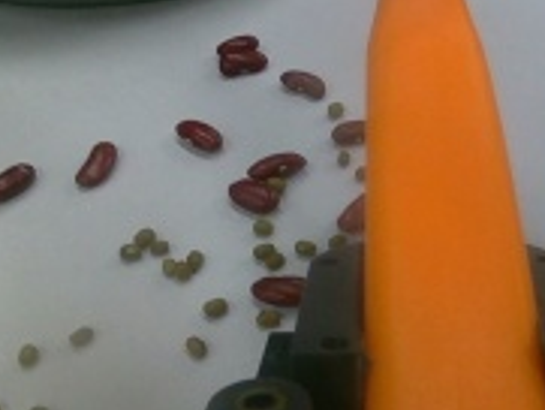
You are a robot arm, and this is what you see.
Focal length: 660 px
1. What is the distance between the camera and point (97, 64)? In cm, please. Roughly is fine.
24
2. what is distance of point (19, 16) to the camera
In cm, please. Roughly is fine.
26
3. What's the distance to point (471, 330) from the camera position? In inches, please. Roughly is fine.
3
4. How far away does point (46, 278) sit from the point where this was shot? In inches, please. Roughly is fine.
7
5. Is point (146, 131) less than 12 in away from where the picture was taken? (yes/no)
Yes
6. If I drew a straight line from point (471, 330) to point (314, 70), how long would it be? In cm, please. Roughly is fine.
17
